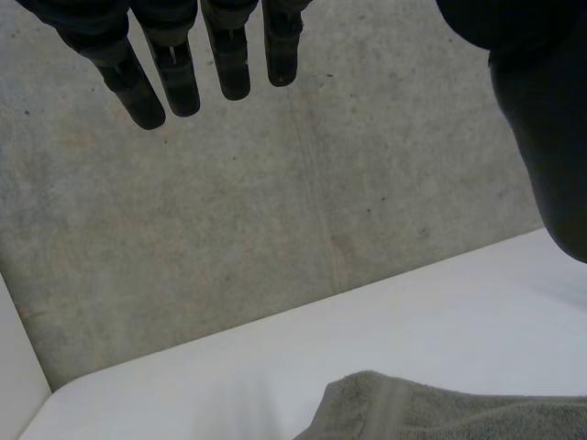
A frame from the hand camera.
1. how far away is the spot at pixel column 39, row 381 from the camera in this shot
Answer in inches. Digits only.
24.2
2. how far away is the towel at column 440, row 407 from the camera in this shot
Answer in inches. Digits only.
14.1
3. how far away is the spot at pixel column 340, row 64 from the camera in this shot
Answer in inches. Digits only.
26.8
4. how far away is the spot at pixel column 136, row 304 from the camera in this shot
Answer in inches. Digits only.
26.3
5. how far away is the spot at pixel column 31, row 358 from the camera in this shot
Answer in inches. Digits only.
24.2
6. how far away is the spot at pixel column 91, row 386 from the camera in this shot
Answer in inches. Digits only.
24.5
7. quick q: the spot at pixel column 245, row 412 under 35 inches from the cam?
yep
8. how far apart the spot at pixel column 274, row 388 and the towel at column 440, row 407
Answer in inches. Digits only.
8.9
